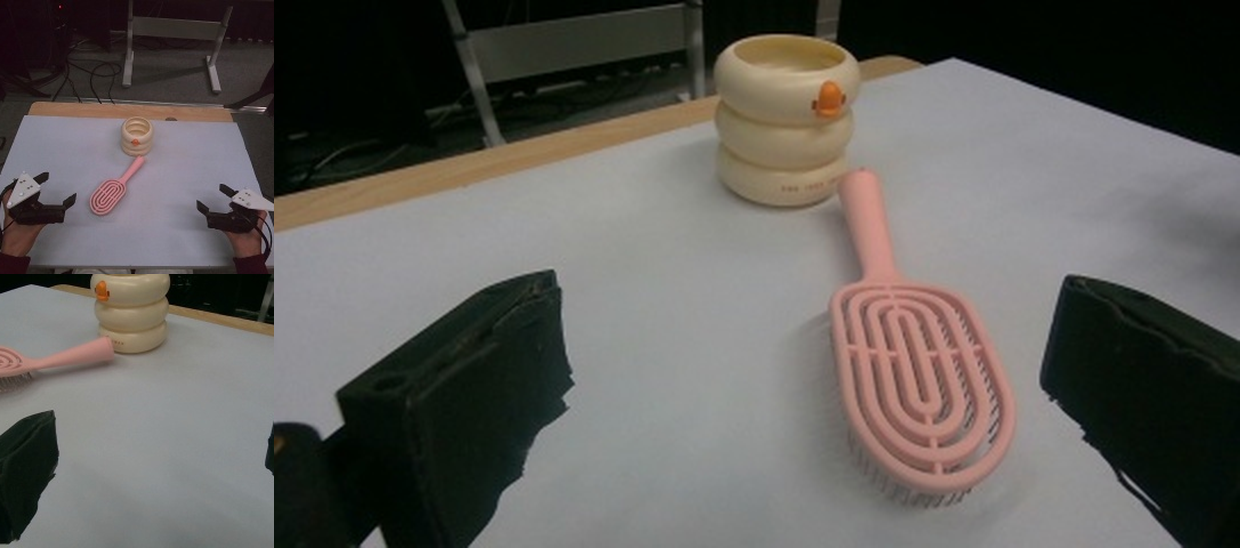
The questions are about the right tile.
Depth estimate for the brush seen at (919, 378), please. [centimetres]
~21.7 centimetres

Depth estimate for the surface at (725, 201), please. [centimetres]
~37.3 centimetres

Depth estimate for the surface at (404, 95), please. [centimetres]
~135.6 centimetres

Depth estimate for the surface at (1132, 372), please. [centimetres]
~7.4 centimetres

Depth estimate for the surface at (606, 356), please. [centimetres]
~25.8 centimetres

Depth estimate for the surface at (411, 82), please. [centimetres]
~134.6 centimetres

